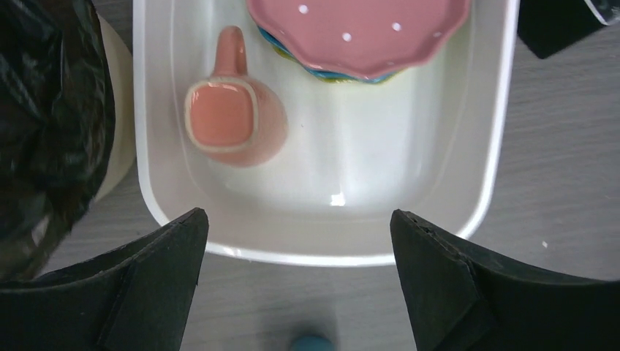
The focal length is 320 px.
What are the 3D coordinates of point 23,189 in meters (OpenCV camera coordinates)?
(-0.123, 0.006, 0.135)

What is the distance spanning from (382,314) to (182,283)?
280mm

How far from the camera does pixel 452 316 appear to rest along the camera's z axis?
0.291 feet

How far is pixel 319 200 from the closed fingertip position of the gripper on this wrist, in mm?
174

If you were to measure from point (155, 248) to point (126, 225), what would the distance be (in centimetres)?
26.8

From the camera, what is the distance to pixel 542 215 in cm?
33.4

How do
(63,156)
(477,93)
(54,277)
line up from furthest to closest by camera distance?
1. (477,93)
2. (63,156)
3. (54,277)

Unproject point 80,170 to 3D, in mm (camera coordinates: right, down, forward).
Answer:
(-126, -3, 172)

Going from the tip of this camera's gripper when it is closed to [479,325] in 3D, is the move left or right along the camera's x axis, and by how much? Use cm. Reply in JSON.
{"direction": "right", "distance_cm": 4.4}

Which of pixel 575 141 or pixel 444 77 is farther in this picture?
pixel 575 141

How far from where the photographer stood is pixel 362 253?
0.831ft

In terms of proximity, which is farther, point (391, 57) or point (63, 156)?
point (391, 57)

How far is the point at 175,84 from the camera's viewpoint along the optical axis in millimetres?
268

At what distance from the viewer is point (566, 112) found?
32.4 centimetres

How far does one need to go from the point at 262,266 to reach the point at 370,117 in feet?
0.619

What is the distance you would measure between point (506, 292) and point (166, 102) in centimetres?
26.1

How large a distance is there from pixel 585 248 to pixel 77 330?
0.446 metres

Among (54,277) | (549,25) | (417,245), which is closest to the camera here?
(54,277)

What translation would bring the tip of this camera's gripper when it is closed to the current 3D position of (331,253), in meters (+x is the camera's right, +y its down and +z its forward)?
(0.020, 0.043, 0.104)

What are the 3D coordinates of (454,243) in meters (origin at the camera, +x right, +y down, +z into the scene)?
(0.045, 0.021, 0.099)

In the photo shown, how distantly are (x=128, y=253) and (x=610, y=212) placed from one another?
450mm

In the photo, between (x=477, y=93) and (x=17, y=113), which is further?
(x=477, y=93)

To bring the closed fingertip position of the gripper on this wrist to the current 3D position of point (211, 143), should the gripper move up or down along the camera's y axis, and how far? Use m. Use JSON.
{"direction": "up", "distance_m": 0.040}

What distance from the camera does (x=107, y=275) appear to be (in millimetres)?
72

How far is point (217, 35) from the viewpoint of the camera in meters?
0.302

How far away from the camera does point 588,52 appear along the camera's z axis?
1.047ft

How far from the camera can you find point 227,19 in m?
0.301
